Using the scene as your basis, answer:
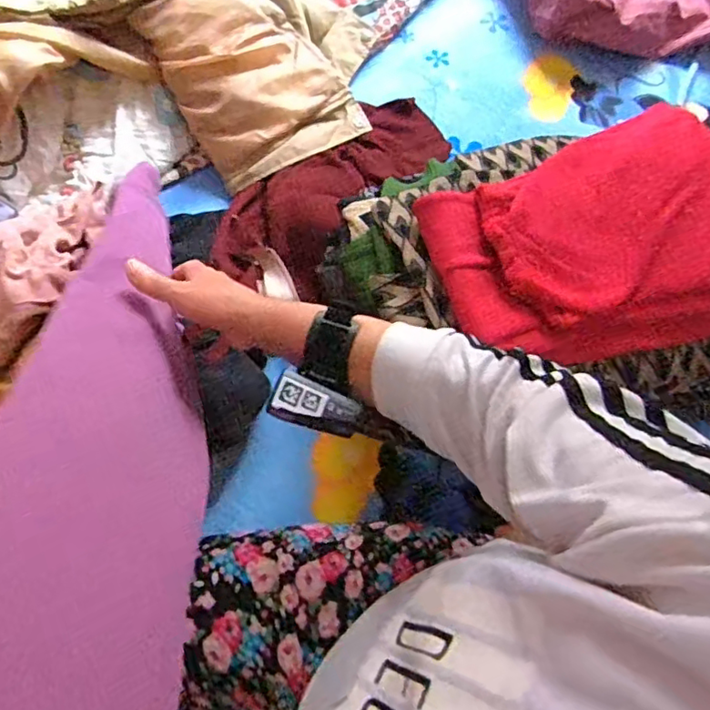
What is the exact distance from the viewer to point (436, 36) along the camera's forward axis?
0.835 m

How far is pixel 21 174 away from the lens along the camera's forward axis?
0.712 m

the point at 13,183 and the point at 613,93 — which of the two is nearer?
the point at 13,183

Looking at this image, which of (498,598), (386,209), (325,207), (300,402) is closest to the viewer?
(498,598)

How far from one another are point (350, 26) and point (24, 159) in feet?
1.617

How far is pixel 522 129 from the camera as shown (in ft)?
2.677

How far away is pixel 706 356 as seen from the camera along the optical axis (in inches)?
23.19

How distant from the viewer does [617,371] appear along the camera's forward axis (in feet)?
1.834

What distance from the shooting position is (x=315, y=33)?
30.95 inches

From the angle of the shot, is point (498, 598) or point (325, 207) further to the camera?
point (325, 207)

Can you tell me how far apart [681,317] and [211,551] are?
487 mm

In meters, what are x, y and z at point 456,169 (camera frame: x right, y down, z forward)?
(0.112, -0.211, 0.621)

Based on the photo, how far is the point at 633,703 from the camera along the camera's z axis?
0.231 meters

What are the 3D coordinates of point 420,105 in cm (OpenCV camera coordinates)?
(9.6, -37.4, 80.6)

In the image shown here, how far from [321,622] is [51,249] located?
44.3 centimetres

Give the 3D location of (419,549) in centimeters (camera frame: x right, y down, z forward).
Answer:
(5.5, 16.2, 55.4)

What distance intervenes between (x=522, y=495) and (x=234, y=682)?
0.307 meters

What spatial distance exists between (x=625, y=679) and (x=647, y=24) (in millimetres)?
891

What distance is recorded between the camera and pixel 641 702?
228mm

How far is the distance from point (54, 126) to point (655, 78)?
34.67 inches

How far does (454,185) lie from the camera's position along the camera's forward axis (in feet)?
1.963

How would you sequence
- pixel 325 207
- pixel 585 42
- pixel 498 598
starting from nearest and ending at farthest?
pixel 498 598, pixel 325 207, pixel 585 42

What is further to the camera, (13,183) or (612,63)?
(612,63)
